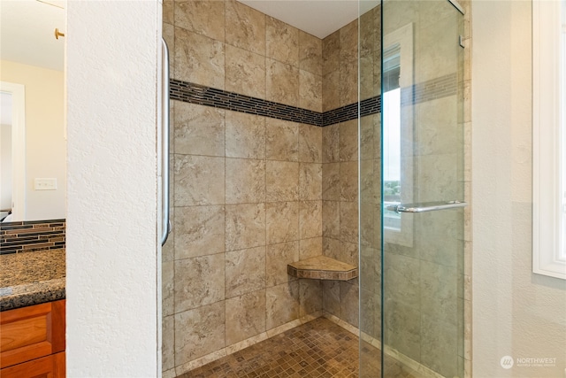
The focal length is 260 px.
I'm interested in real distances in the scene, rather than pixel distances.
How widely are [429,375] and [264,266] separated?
130cm

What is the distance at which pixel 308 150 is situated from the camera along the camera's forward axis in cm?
251

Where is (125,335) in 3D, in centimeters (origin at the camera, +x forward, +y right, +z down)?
(45, -28, 26)

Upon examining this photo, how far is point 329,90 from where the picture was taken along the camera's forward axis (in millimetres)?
2551

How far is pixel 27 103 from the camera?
128cm

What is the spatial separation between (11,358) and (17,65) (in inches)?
50.1

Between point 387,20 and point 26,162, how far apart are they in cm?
184

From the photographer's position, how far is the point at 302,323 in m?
2.39

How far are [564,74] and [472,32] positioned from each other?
493 mm

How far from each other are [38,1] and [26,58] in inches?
11.5

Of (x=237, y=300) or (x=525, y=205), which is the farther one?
(x=237, y=300)

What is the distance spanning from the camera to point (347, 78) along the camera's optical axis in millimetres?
2369

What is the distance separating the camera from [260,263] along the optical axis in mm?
2189

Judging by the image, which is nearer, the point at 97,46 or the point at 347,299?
the point at 97,46

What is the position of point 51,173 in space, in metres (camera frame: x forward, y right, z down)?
(1.30, -1.16, -0.08)

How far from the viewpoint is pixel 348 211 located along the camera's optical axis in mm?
2340

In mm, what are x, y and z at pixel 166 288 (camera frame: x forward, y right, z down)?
(1732, -778, 663)

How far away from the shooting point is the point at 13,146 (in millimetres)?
1238

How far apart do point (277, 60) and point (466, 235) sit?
77.4 inches

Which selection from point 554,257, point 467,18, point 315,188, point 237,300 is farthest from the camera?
point 315,188

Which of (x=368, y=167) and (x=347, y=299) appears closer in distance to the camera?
(x=368, y=167)

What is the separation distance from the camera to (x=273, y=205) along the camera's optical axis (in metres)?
2.28

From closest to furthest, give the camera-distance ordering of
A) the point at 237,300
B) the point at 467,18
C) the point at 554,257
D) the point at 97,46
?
the point at 97,46 < the point at 554,257 < the point at 467,18 < the point at 237,300
